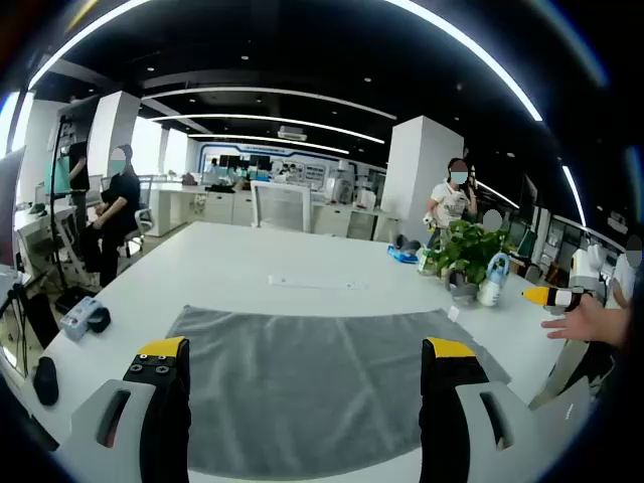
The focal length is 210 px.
[request] distance the potted plant at pixel <468, 251> and the white table at pixel <262, 256>
(Unit: cm) Answer in a sentence.
[reply] It's about 79.1 centimetres.
[request] Now determine: the white table at pixel <262, 256> or the grey towel at pixel <303, 387>, which is farther from the camera? Answer in a sentence.
[reply] The white table is the more distant one.
[request] How do point <247, 321> and the potted plant at pixel <468, 251> compare, which is closer to the camera? Answer in a sentence.
[reply] It looks like point <247, 321> is nearer.
